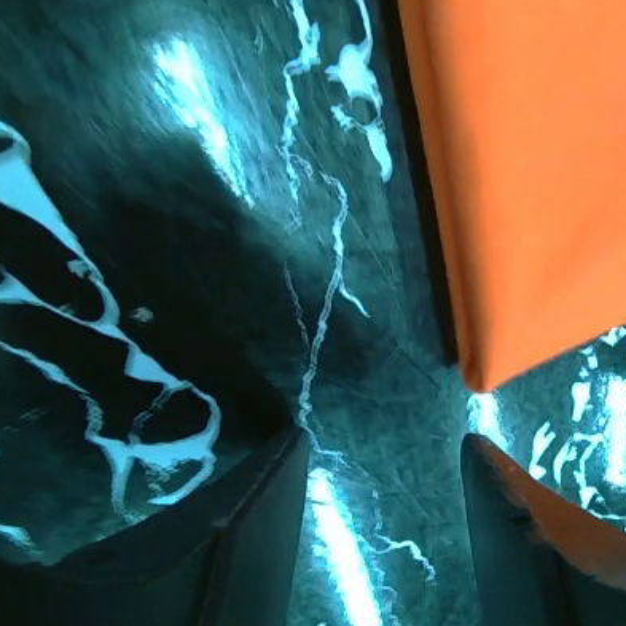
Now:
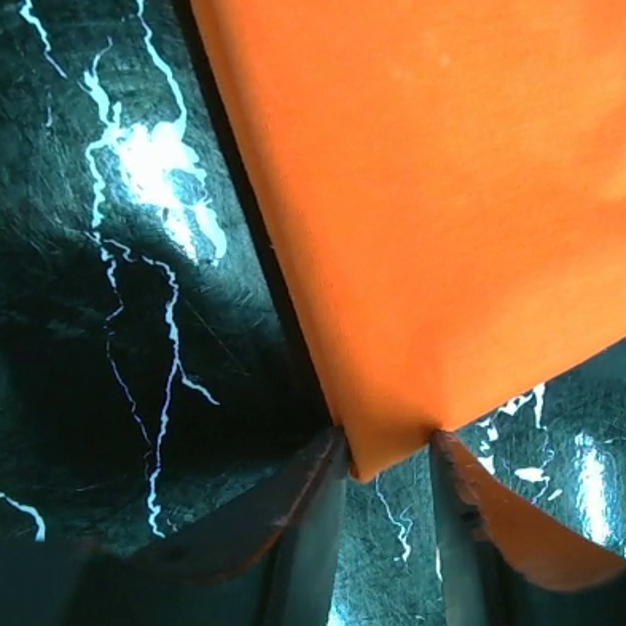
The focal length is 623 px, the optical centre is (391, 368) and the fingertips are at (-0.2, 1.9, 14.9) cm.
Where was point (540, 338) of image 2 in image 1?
out of view
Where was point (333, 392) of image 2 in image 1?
[470, 307]
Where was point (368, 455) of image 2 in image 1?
[493, 368]
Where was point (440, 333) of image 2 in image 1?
[573, 256]
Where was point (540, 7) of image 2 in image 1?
out of view
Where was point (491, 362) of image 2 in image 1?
[612, 286]
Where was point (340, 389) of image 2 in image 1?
[478, 304]
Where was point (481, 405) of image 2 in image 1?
[590, 329]
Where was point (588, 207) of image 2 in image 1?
out of view
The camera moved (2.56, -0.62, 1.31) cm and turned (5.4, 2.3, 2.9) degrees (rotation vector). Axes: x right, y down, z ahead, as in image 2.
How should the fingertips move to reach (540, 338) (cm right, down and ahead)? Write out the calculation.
Same point in image 1: out of view, so can't triangulate
Depth: about 15.5 cm
Right of the camera = (x - centre x) * depth / focal length = (540 - 391) * 15.5 / 623 = 3.7 cm
Down from the camera = (y - centre y) * depth / focal length = (338 - 368) * 15.5 / 623 = -0.7 cm
From the fingertips = (right, down, depth) - fingertips = (3.7, -0.7, 15.5) - (-0.2, 1.9, 14.9) = (3.9, -2.6, 0.6) cm
Between the fingers? no
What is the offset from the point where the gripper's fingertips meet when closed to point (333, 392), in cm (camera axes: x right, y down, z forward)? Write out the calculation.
Same point in image 1: (470, 307)
Lens distortion: small
Without the rotation = (470, 307) rotated by (-5.4, -2.3, -2.9) degrees = (443, 363)
Parallax in x = 443 - 333 = 110 px
Pixels from centre = 443 - 391 = 52 px
Depth = (focal length * move right - pixels from centre * move ahead) / parallax = (623 * 2.56 - 52 * 1.31) / 110 = (1594.88 - 68.12) / 110 = 1526.76 / 110 = 13.9 cm
Right of the camera = (x - centre x) * depth / focal length = (333 - 391) * 13.9 / 623 = -1.3 cm
Down from the camera = (y - centre y) * depth / focal length = (392 - 368) * 13.9 / 623 = 0.5 cm
From the fingertips = (right, down, depth) - fingertips = (-1.3, 0.5, 13.9) - (-0.2, 1.9, 14.9) = (-1.1, -1.4, -1.0) cm
Between the fingers? maybe
